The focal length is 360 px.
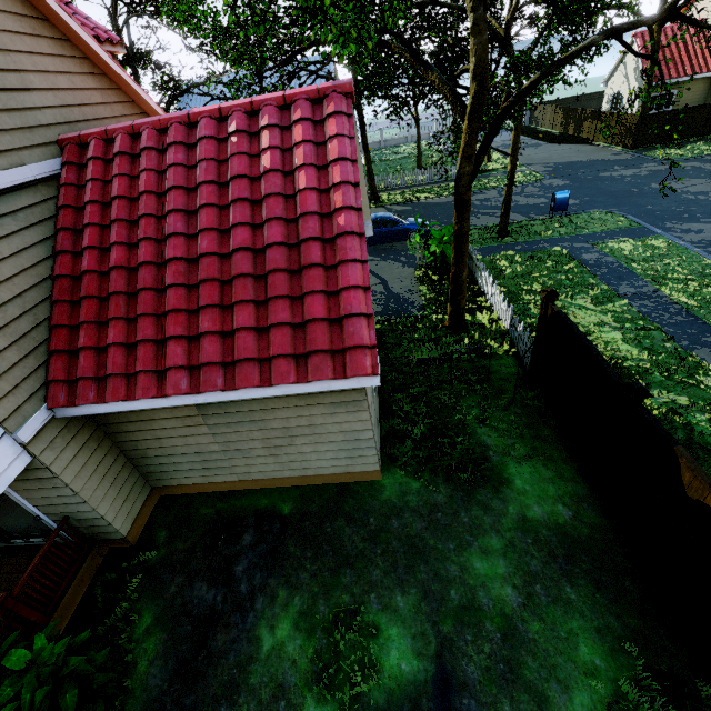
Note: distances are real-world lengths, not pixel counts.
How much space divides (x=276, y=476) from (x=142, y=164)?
6205 millimetres

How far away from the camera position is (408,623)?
5.39 m

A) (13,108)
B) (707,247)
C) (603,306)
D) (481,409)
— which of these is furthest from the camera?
(707,247)

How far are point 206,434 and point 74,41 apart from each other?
8.03 metres

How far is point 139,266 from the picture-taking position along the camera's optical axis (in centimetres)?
573

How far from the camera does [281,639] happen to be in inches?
216

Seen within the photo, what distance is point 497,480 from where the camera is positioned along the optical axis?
6953 mm

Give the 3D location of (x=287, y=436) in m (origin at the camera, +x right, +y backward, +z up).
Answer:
(-1.27, -6.62, -1.50)

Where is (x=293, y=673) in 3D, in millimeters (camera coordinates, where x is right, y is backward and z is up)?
(-892, -5141, -4602)

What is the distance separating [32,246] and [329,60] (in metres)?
8.08

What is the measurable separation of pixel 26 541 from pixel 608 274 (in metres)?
17.8

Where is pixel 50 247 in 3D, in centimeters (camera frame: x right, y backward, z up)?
(-514, -599, 183)

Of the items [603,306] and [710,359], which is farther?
[603,306]

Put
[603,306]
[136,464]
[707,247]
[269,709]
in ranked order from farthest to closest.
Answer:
1. [707,247]
2. [603,306]
3. [136,464]
4. [269,709]

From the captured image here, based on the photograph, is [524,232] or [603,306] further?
[524,232]

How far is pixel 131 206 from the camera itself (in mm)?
5996

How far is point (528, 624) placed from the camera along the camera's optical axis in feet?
16.7

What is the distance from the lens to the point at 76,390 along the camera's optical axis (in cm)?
558

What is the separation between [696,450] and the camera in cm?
689

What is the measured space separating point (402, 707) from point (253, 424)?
4.54 meters

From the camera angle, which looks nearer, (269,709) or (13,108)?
(269,709)

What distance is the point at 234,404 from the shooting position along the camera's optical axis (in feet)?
20.3

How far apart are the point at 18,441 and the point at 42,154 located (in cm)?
475
